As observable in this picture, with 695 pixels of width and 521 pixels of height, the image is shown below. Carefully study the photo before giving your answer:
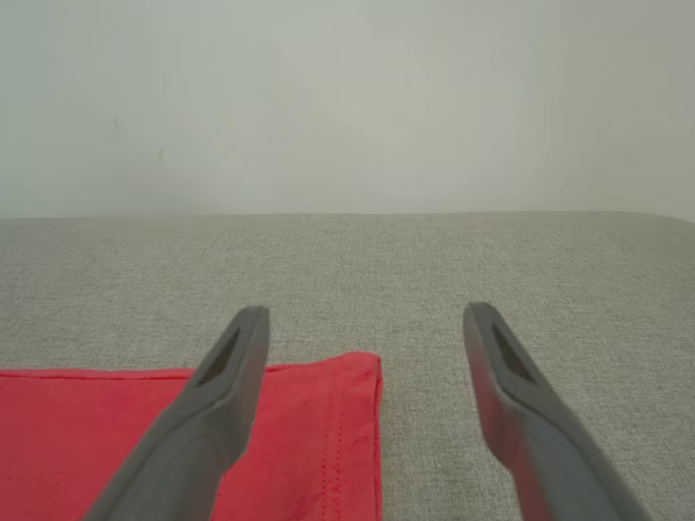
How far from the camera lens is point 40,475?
0.546 ft

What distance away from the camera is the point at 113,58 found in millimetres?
461

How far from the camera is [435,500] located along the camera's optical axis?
158 mm

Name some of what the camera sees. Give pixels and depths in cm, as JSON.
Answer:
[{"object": "pale wall", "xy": [344, 60], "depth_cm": 45.5}]

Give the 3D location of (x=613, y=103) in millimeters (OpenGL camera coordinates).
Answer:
(255, 151, -460)

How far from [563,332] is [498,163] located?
0.296m

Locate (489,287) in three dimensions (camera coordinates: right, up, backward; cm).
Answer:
(8.0, -1.5, -26.8)

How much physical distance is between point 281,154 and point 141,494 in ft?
1.492

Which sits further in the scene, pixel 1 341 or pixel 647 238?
pixel 647 238

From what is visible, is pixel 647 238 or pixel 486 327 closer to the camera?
pixel 486 327

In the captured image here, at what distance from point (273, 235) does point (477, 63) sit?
257 mm

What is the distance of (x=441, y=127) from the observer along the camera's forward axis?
47.8 cm

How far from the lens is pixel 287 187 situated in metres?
0.512

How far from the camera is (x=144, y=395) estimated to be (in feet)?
0.643

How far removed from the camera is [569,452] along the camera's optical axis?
6.8 cm

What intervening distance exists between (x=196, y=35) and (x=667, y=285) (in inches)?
16.55

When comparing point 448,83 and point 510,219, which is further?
point 448,83

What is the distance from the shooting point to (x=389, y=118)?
0.477 metres
